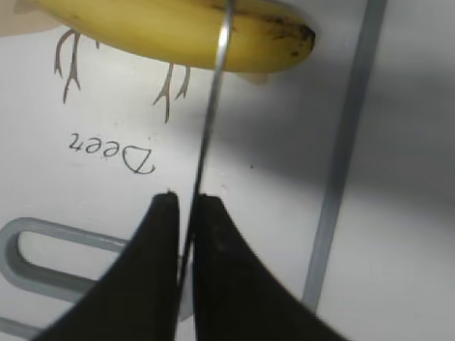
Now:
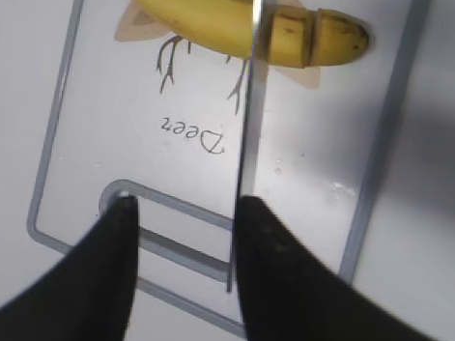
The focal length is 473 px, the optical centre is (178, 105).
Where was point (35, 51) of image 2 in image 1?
out of view
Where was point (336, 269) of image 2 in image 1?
[299, 293]
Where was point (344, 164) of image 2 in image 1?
[301, 173]
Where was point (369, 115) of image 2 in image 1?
[326, 112]
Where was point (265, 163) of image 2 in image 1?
[207, 180]
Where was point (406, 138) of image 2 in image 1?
[368, 136]
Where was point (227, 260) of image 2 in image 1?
hidden
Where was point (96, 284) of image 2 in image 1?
on the gripper
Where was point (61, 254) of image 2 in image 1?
out of view
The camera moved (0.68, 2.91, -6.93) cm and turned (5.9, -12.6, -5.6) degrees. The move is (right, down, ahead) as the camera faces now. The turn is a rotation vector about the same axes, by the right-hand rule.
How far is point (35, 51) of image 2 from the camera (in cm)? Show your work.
Match in image 1: out of view, so can't triangulate
Estimated depth ≈ 35.8 cm
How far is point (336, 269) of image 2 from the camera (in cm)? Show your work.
Match in image 1: (299, 293)
Lens distortion: small
With the camera's turn undone = (299, 293) rotated by (-5.9, 12.6, 5.6) degrees = (403, 389)
Parallax in y = 389 - 269 = 120 px
Pixels from centre = 389 - 105 = 284 px
Depth = (focal length × move down - pixels from centre × move ahead) / parallax = (473 × 2.91 - 284 × (-6.93)) / 120 = (1376.43 - (-1968.12)) / 120 = 3344.55 / 120 = 27.9 cm
